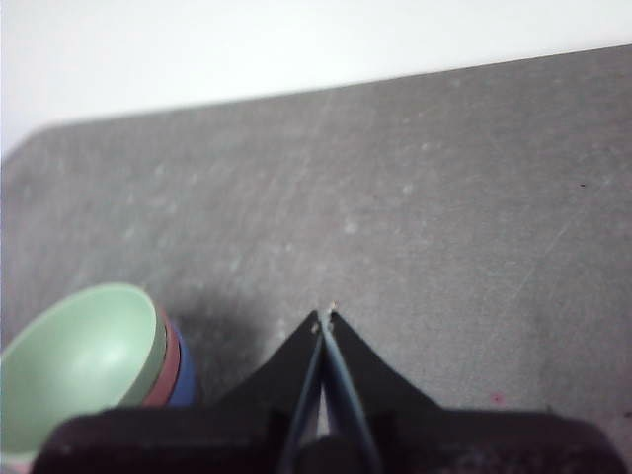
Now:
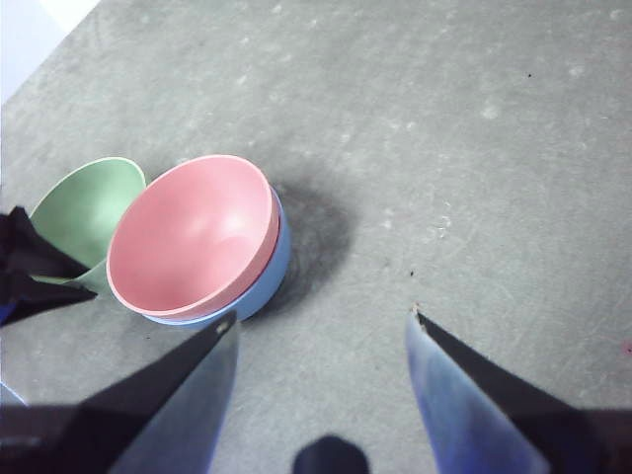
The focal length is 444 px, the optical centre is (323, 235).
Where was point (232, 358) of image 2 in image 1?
on the gripper
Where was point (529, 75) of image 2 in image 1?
[374, 196]
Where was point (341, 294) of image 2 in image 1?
hidden
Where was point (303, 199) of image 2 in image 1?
[200, 327]
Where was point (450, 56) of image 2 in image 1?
[312, 190]
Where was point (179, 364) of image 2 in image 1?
on the gripper
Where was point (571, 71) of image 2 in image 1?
[404, 189]
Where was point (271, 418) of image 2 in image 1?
out of view
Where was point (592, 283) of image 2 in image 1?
[456, 348]
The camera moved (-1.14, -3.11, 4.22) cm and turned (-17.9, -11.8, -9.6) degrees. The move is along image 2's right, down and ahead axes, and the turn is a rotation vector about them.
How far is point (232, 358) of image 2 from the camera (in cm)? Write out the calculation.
Match in image 1: it moves with the camera, so can't triangulate
Estimated depth: about 11.9 cm
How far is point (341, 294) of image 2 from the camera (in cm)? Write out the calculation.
Match in image 1: hidden, so can't triangulate
Estimated depth: about 38.2 cm
